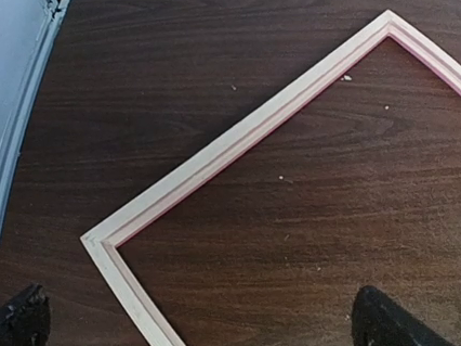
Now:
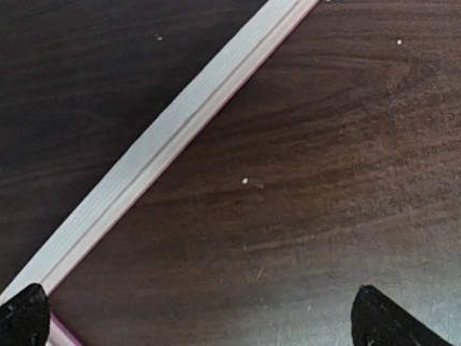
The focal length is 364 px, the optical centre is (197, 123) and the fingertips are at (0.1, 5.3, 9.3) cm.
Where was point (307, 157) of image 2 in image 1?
[322, 168]
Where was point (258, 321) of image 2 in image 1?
[282, 274]
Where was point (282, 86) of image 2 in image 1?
[309, 125]
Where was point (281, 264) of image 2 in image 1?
[301, 234]
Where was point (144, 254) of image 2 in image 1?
[206, 217]
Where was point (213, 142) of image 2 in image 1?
[262, 151]
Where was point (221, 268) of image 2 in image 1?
[259, 232]
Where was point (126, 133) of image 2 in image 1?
[204, 139]
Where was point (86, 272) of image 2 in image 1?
[158, 227]
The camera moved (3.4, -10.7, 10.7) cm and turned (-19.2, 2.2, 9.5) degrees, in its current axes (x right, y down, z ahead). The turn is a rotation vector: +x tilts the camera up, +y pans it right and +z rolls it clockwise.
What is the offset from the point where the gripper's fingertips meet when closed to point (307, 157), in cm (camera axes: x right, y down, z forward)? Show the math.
Match in image 1: (322, 168)
Lens distortion: small
Corrected for the turn = (322, 168) rotated by (19.2, -2.2, -9.5) degrees = (305, 25)
Parallax in y = 25 - 157 = -132 px
Pixels from centre = 25 - 123 = -98 px
Depth = (focal length * move down - pixels from centre * move ahead) / parallax = (364 * (-10.7) - (-98) * 10.7) / (-132) = (-3894.8 - (-1048.6)) / (-132) = -2846.2 / (-132) = 21.6 cm
Right of the camera ~ 6.8 cm
Down from the camera ~ 2.1 cm
Offset = (right, down, depth) - fingertips = (6.8, 2.1, 21.6) - (0.1, 5.3, 9.3) = (6.7, -3.2, 12.3) cm
Would closing now pinch that exact spot? no
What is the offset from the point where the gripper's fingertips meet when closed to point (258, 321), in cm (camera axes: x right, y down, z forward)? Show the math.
Match in image 1: (282, 274)
Lens distortion: large, but it mostly cancels out here
Corrected for the turn = (282, 274) rotated by (19.2, -2.2, -9.5) degrees = (274, 131)
Parallax in y = 131 - 321 = -190 px
Pixels from centre = 131 - 123 = 8 px
Depth = (focal length * move down - pixels from centre * move ahead) / parallax = (364 * (-10.7) - 8 * 10.7) / (-190) = (-3894.8 - 85.6) / (-190) = -3980.4 / (-190) = 20.9 cm
Right of the camera ~ 3.9 cm
Down from the camera ~ 12.7 cm
Offset = (right, down, depth) - fingertips = (3.9, 12.7, 20.9) - (0.1, 5.3, 9.3) = (3.8, 7.4, 11.6) cm
Would closing now pinch that exact spot? no
